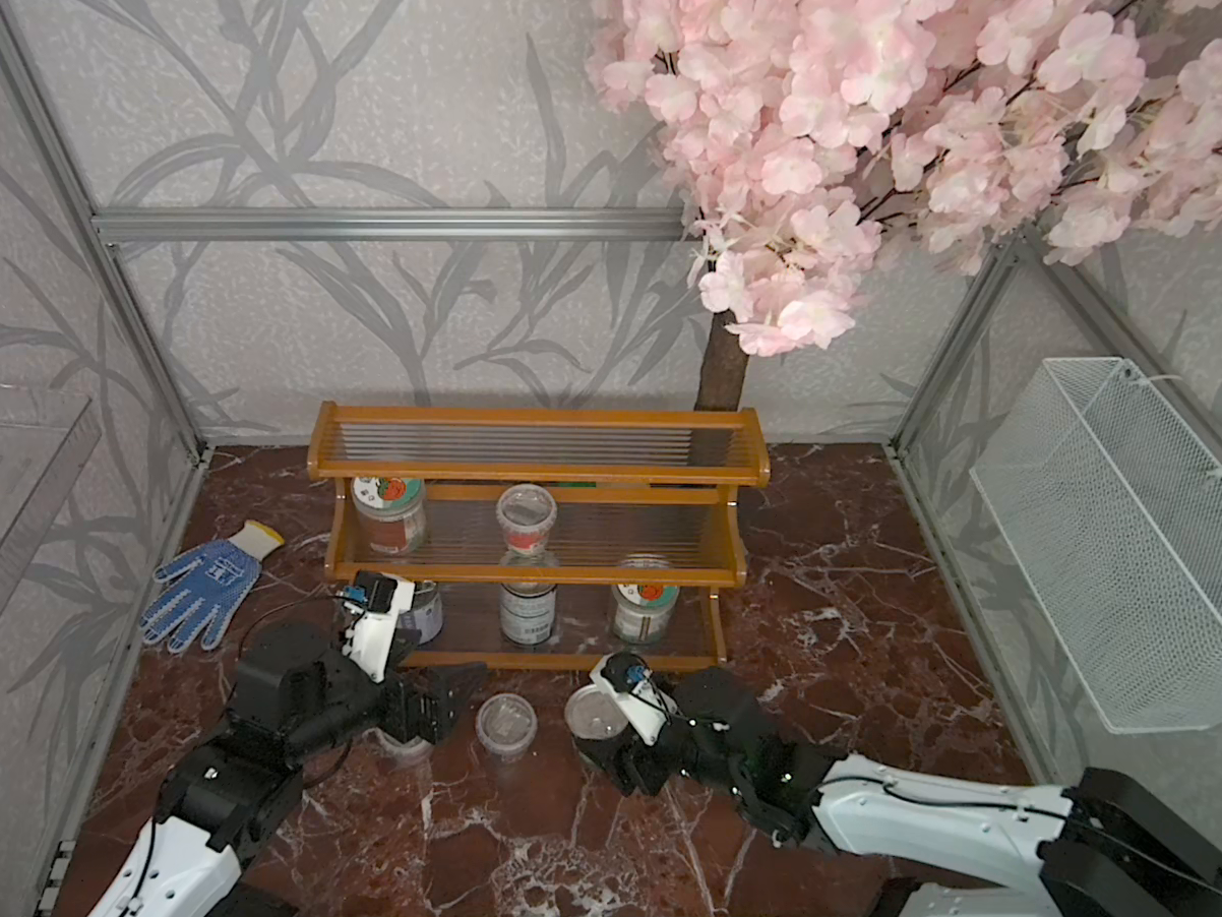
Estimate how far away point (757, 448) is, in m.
0.801
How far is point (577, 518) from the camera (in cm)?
86.0
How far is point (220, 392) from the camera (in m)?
1.193
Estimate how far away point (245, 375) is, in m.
1.173
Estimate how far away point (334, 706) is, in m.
0.629
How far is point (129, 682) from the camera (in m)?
0.976
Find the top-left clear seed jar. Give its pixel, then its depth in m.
(380, 756), 0.898 m
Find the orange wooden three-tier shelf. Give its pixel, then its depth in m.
(527, 538), 0.873 m
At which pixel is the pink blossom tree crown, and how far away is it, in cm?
(798, 143), 51.6 cm
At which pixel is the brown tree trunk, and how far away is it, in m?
(723, 374), 0.903 m
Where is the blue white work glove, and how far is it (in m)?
(204, 586), 1.055 m
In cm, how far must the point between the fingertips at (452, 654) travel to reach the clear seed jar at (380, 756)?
23.9
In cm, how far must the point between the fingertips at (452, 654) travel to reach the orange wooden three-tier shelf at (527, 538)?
18.5
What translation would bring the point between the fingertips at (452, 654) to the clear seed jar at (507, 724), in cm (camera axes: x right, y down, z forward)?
5.3, 10.5, 12.0
